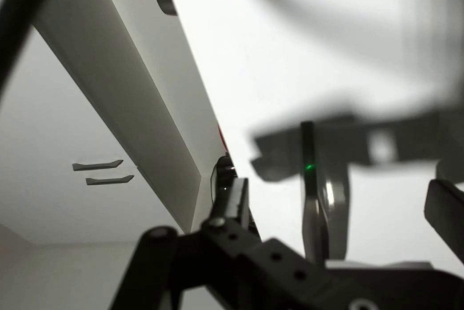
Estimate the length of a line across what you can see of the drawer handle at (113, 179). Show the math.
Physical size ≈ 15.2 cm
Edges: (86, 182), (131, 178)
Apparent size = √((131 − 86)² + (182 − 178)²) = 45 px
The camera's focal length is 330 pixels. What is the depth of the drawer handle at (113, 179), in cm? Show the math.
Distance from the camera = focal length × physical size / apparent size = 330 × 15.2 / 45 = 111.5 cm
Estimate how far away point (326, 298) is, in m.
0.07
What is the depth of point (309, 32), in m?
0.12
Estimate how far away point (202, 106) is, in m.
1.20
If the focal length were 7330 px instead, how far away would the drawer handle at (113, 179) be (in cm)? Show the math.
Distance from the camera = focal length × physical size / apparent size = 7330 × 15.2 / 45 = 2475.9 cm
